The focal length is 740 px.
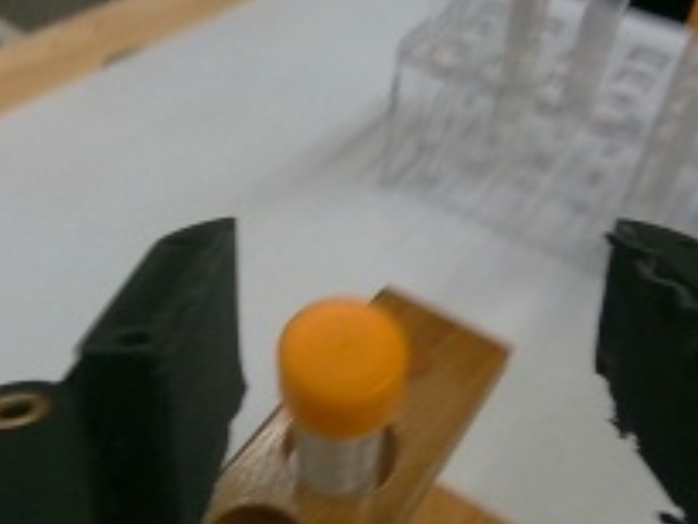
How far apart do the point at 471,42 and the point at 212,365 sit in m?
0.260

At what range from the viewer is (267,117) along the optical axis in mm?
391

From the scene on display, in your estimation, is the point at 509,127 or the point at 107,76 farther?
the point at 107,76

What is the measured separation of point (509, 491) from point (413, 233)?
0.127m

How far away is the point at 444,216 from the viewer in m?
0.339

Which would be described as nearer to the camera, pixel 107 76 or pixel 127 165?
pixel 127 165

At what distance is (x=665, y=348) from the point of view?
83 mm

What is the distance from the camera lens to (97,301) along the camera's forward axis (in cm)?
28.9

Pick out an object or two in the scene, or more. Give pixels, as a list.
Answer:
- wooden tube rack (434, 522)

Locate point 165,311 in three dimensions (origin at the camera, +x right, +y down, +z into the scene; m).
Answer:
(-0.020, 0.005, 0.080)

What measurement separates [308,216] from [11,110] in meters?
0.172

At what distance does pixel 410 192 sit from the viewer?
1.145ft

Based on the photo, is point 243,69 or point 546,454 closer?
point 546,454

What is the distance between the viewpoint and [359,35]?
465 mm

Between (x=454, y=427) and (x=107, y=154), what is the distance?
262 mm

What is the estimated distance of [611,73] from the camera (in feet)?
1.007

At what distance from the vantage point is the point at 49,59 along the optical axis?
46.1 centimetres

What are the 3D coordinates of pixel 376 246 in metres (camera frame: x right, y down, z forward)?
(0.012, -0.007, 0.322)
